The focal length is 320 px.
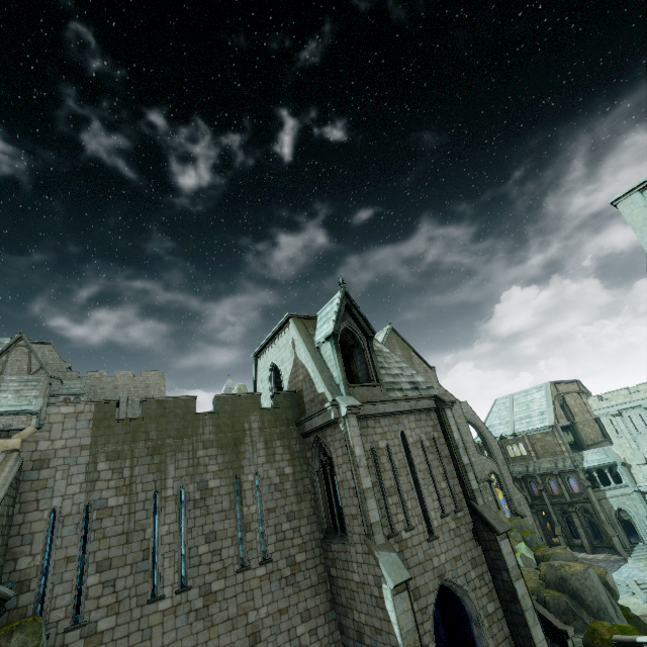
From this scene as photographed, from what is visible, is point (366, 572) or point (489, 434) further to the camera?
point (489, 434)

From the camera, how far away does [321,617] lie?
44.7ft

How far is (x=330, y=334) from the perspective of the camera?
1653 centimetres

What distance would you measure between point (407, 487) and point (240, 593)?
8.13m

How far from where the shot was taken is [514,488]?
41.1 meters

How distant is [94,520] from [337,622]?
10681 mm

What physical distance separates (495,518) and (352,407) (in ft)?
29.4

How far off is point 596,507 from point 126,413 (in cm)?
6288

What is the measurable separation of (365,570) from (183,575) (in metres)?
7.03

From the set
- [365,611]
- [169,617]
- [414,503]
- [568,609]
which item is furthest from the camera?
[568,609]

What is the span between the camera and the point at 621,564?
35000 mm

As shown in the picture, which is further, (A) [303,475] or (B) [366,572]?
(A) [303,475]

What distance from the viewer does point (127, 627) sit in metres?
10.9

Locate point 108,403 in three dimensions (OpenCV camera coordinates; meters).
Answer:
(-9.02, 3.38, 13.59)

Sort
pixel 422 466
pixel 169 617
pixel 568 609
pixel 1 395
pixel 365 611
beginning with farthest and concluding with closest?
1. pixel 1 395
2. pixel 568 609
3. pixel 422 466
4. pixel 365 611
5. pixel 169 617

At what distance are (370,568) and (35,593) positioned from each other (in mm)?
11121

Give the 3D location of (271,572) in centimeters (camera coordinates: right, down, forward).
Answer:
(-220, 1051, 1364)

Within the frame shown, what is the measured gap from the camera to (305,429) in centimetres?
1662

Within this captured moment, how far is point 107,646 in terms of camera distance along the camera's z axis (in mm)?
10445

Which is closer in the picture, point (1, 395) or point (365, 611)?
point (365, 611)

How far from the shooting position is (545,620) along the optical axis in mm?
15391

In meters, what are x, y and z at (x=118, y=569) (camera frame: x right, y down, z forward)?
(-7.25, 8.72, 11.45)

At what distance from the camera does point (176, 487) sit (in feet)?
44.0
